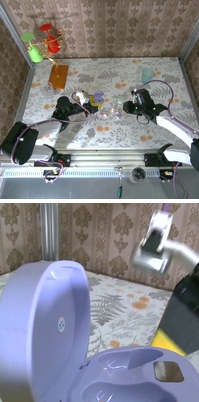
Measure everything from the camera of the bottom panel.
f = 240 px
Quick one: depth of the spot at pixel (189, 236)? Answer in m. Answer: From the lens, the spot at pixel (189, 236) is about 0.652 m away.
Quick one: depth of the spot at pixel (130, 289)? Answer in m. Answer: From the lens, the spot at pixel (130, 289) is about 0.681 m away.
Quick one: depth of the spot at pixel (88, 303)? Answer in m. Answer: From the lens, the spot at pixel (88, 303) is about 0.099 m away.
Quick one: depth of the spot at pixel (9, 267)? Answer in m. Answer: From the lens, the spot at pixel (9, 267) is about 0.753 m away.
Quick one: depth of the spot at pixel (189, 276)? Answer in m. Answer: From the lens, the spot at pixel (189, 276) is about 0.214 m away.
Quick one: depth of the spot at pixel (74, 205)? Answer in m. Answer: From the lens, the spot at pixel (74, 205) is about 0.781 m away.
